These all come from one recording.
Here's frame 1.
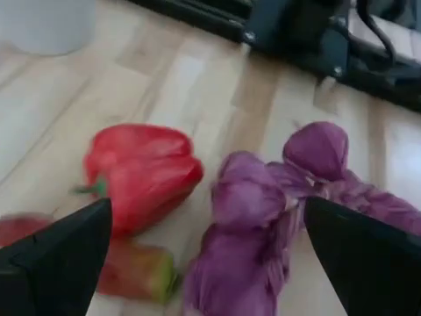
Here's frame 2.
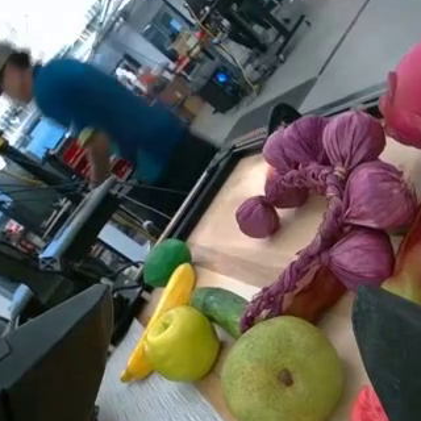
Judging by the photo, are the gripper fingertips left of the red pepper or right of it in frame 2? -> left
